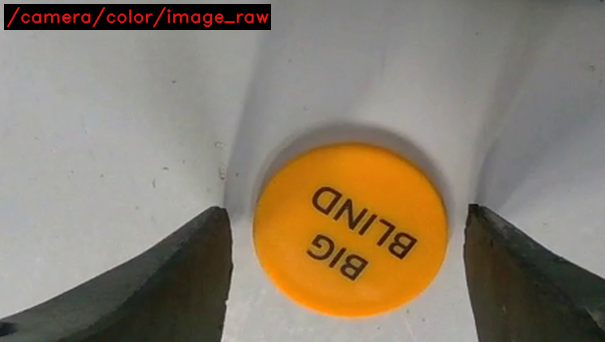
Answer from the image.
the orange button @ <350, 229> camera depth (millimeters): 148
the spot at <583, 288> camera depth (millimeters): 89
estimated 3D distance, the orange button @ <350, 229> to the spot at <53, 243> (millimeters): 79
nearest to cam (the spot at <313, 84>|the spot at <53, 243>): spot at <313, 84>
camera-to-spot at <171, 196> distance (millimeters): 155
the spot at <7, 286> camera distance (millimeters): 171
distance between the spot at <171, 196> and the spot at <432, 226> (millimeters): 66
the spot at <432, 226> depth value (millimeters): 146
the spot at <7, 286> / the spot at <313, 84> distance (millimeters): 103
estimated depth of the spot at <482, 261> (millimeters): 124
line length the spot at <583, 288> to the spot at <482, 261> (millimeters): 35
